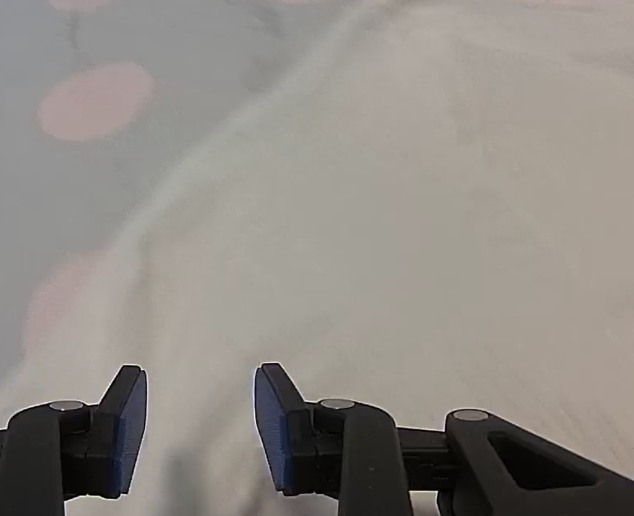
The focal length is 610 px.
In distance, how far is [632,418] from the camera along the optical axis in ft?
0.706

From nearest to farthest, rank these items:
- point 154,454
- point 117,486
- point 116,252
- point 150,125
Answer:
point 117,486 < point 154,454 < point 116,252 < point 150,125

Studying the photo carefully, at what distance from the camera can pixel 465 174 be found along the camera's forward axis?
286 millimetres

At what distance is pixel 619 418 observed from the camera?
21.6cm

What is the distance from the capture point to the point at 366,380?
0.233m

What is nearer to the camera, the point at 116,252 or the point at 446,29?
the point at 116,252

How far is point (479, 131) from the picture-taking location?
0.300 metres

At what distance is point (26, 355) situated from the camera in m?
0.243

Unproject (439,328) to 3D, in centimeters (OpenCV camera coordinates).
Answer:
(5.0, 2.8, 24.4)

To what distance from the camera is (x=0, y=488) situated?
0.228 ft

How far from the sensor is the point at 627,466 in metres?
0.205

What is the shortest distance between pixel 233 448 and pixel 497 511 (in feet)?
0.535

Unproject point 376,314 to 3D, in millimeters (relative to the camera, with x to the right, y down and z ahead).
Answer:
(25, 23, 249)

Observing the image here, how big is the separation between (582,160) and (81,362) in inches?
10.09

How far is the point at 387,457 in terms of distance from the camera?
0.293 feet

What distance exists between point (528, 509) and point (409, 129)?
25.1 cm

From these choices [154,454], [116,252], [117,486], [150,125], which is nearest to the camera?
[117,486]

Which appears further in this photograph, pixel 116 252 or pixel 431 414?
pixel 116 252

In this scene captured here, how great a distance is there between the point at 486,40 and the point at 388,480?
30.8cm

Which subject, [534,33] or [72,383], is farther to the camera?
[534,33]

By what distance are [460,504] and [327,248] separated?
0.611 feet

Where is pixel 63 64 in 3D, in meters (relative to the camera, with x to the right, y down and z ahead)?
(-0.163, -0.128, 0.361)

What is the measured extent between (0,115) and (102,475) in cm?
31.8
